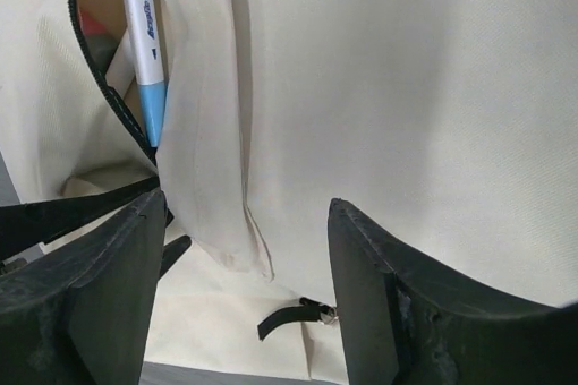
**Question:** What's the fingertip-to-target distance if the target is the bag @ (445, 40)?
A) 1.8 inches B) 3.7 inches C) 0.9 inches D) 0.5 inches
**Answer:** B

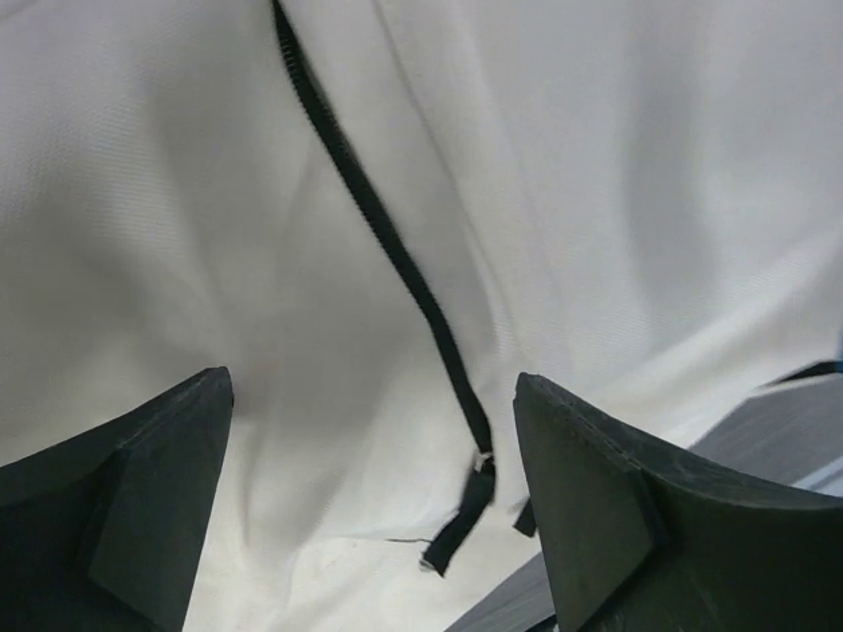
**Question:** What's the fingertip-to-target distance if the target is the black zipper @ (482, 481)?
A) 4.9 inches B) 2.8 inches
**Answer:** B

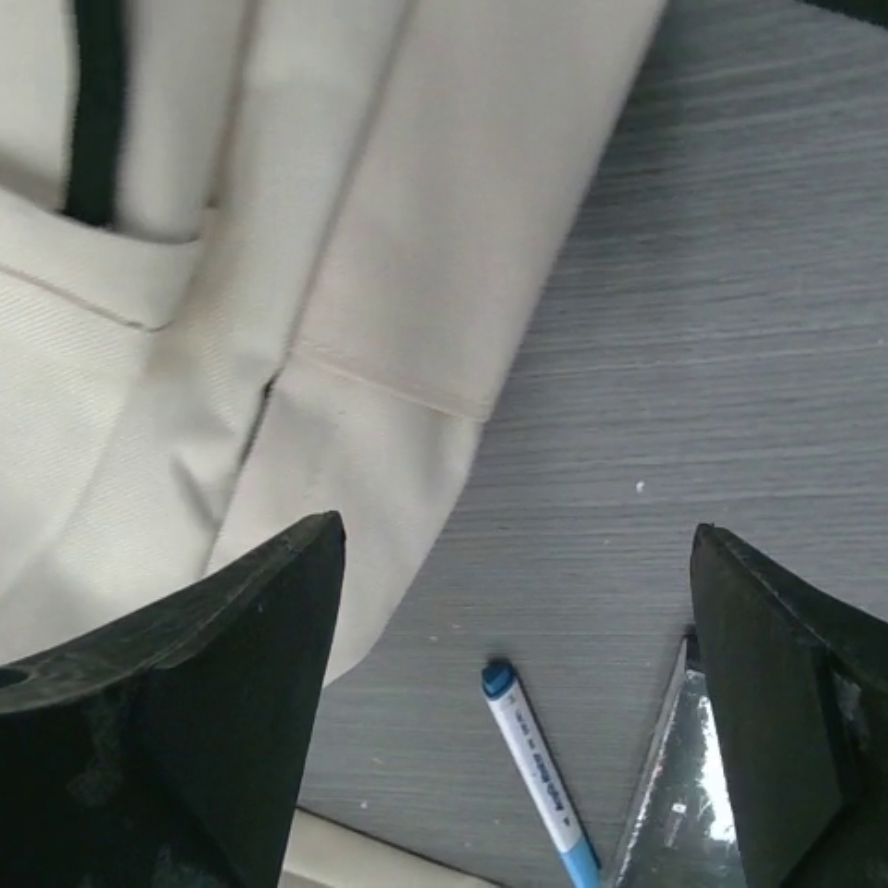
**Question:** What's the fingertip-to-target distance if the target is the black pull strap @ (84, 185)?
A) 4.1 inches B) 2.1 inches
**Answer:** A

